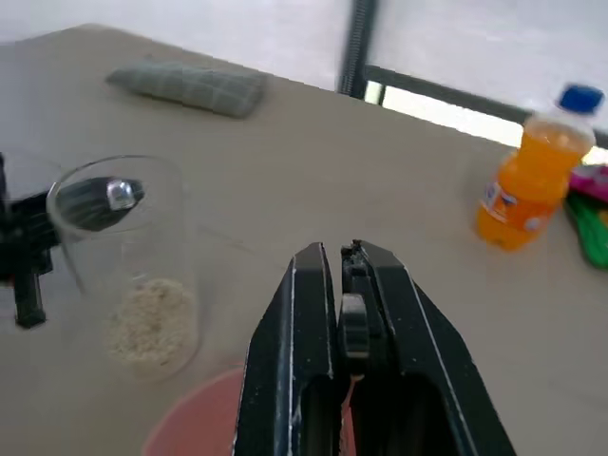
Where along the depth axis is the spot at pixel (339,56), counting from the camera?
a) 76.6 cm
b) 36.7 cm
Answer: a) 76.6 cm
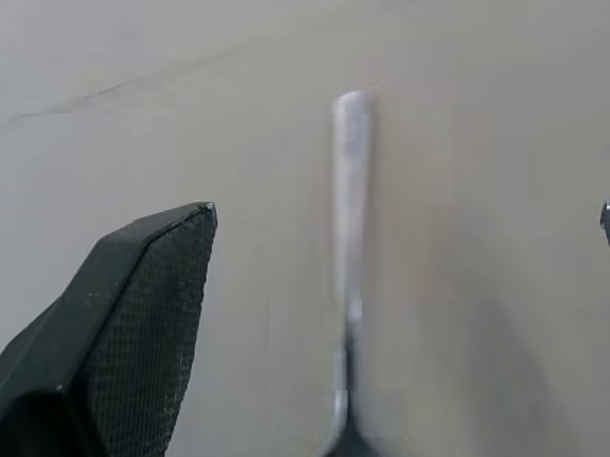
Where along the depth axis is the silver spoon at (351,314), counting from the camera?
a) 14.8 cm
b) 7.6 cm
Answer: a) 14.8 cm
